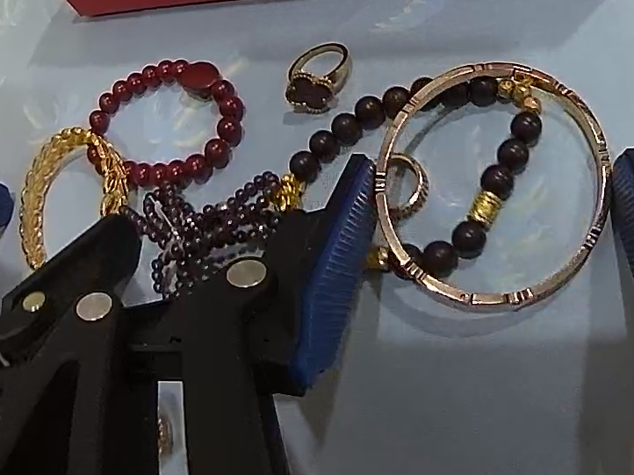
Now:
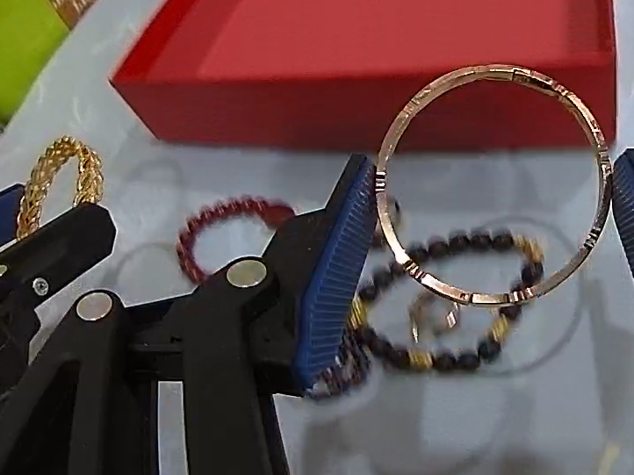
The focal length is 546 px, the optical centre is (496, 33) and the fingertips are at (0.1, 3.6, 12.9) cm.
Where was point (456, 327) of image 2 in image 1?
[425, 204]
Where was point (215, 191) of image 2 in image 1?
[137, 61]
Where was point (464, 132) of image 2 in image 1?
out of view
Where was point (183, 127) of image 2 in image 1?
out of view
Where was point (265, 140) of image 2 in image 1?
out of view
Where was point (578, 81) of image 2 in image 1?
out of view
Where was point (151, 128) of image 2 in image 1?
[73, 2]
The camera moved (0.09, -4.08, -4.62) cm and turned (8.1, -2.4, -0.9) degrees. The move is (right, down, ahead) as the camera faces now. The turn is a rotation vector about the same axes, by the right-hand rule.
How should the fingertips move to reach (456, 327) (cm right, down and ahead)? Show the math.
In image 1: (425, 204)
Lens distortion: too large to triangulate
Depth by eye ≈ 16.9 cm
Right of the camera ≈ -1.4 cm
Down from the camera ≈ 10.2 cm
From the fingertips = (right, down, depth) - fingertips = (-1.4, 10.2, 16.9) - (0.1, 3.6, 12.9) = (-1.5, 6.6, 4.0) cm
Would the fingertips close on that exact spot? no
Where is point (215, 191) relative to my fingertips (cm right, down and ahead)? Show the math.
In image 1: (137, 61)
Lens distortion: too large to triangulate
Depth by eye ≈ 22.7 cm
Right of the camera ≈ -13.4 cm
Down from the camera ≈ 7.5 cm
From the fingertips = (right, down, depth) - fingertips = (-13.4, 7.5, 22.7) - (0.1, 3.6, 12.9) = (-13.5, 3.9, 9.8) cm
Would the fingertips close on that exact spot? no
